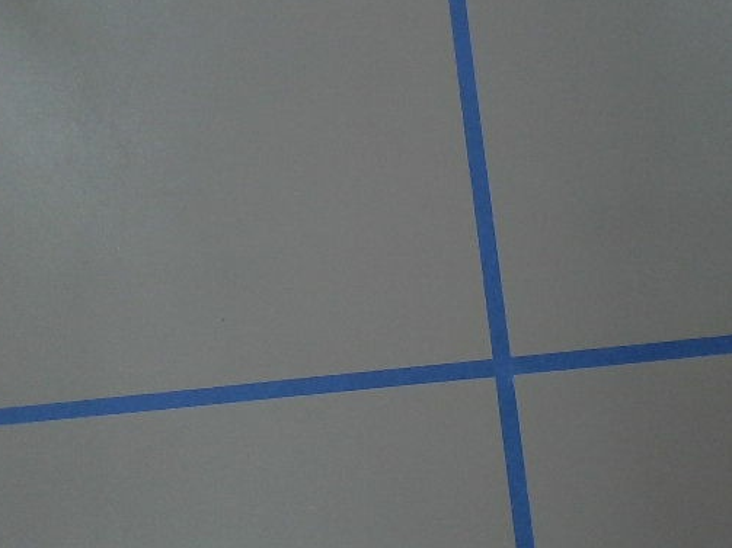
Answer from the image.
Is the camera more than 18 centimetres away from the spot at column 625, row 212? yes
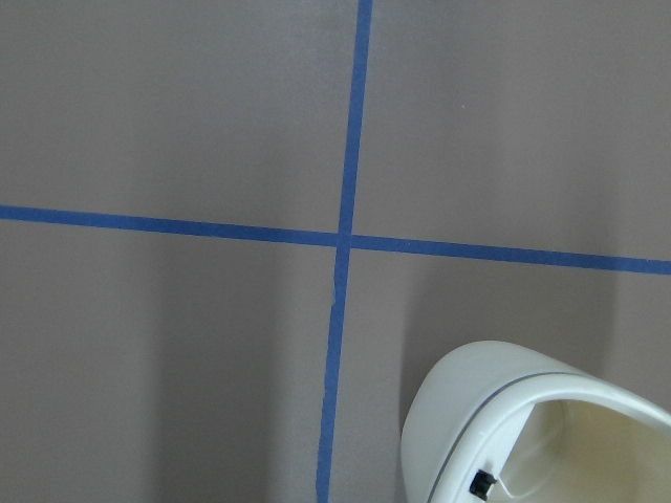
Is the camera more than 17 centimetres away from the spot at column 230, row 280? yes
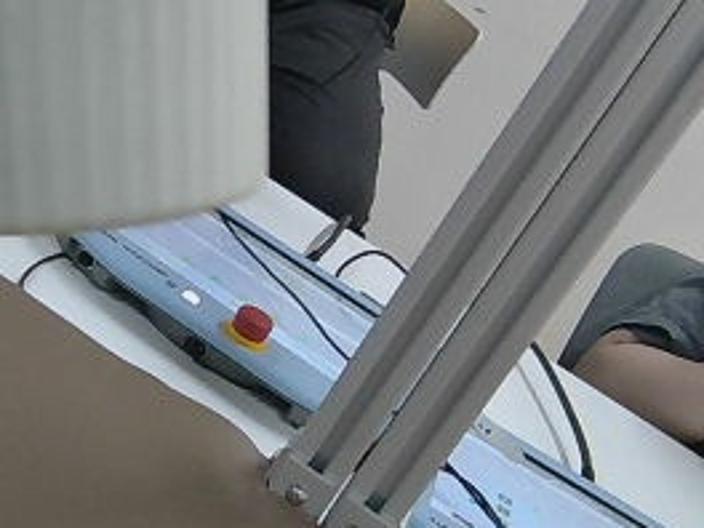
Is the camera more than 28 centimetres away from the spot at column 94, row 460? yes
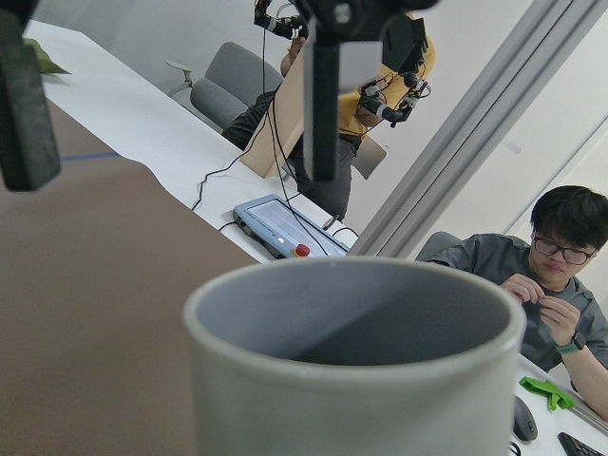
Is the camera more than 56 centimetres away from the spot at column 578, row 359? yes
